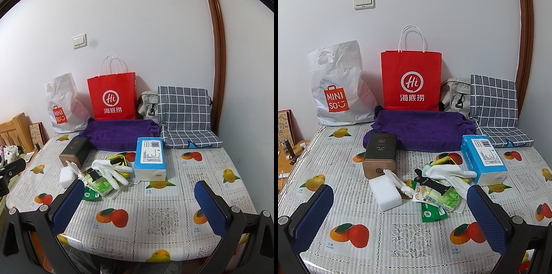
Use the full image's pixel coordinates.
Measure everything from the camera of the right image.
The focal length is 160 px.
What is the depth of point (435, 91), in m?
0.597
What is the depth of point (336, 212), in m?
0.310
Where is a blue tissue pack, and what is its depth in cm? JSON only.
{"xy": [484, 162], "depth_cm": 36.0}
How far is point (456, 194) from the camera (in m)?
0.315
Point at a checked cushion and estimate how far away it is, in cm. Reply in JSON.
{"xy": [494, 105], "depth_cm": 56.5}
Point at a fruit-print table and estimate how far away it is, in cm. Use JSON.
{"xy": [403, 240], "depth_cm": 26.6}
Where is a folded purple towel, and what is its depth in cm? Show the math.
Position in the image: (419, 129)
Endpoints: (370, 127), (474, 133)
Apparent span = √((474 - 370)² + (133 - 127)²) = 104 px
Real span ≈ 35.4 cm
Distance = focal length · real span / apparent span = 160 · 35.4 / 104 = 54.5 cm
